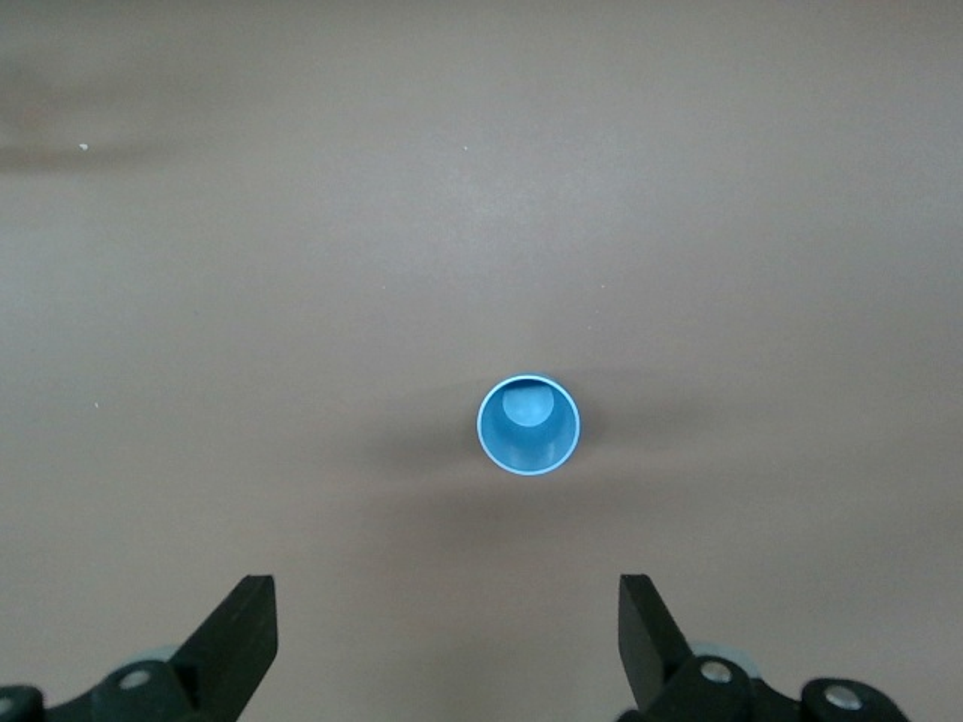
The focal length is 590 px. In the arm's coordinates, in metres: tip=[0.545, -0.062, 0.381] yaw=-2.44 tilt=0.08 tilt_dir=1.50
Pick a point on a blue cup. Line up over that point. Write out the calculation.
Blue cup: at (530, 424)
Spot straight below the gripper: (495, 387)
Gap right in the image ≈ 0.028 m
Gap up in the image ≈ -0.049 m
Image right, in the arm's axes = (cos(yaw), sin(yaw)) = (cos(-2.44), sin(-2.44)) = (-0.764, -0.645)
Image up, in the arm's axes = (-sin(yaw), cos(yaw)) = (0.645, -0.764)
Move = gap right × image right + gap up × image up = 0.028 × (-0.764, -0.645) + (-0.049) × (0.645, -0.764) = (-0.053, 0.019) m
Target = tip + move = (0.545, -0.062) + (-0.053, 0.019) = (0.492, -0.043) m
Distance to move = √((-0.053)² + 0.019²) = 0.056 m
Lined up to begin with (within 0.02 m)? 0.056 ≥ 0.02, so no
